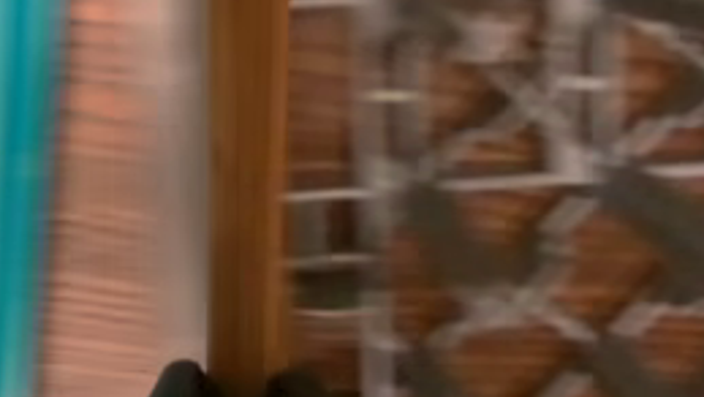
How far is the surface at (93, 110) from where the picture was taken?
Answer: 0.236 meters
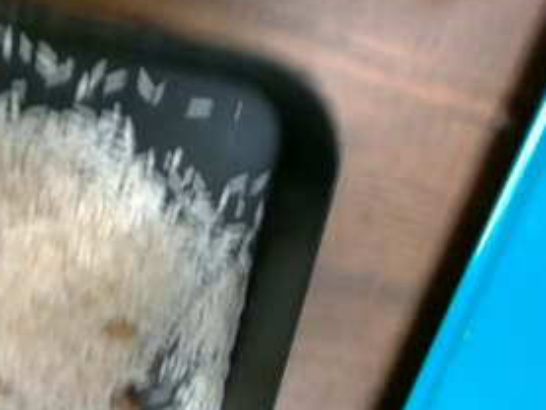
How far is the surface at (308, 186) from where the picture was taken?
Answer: 0.193 meters
